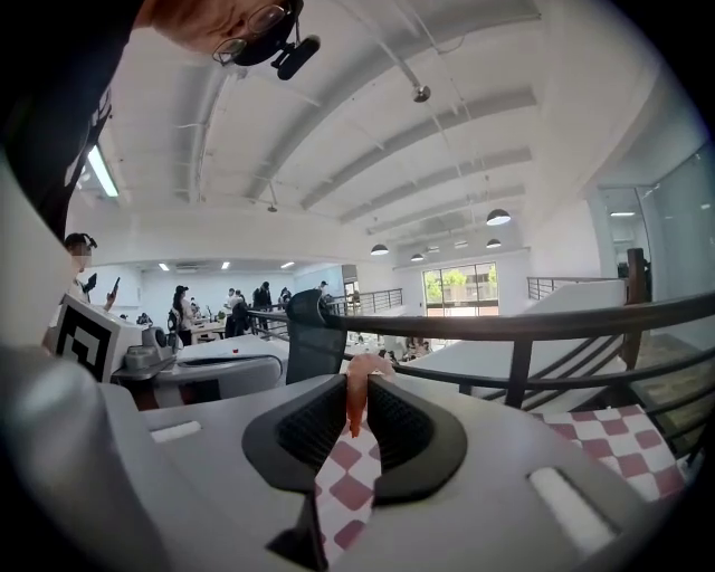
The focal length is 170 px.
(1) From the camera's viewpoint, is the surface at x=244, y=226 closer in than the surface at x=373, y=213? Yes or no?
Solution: yes
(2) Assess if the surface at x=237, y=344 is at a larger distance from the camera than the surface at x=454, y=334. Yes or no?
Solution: yes
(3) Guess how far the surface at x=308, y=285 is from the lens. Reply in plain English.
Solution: The depth at the surface at x=308, y=285 is 17.4ft.
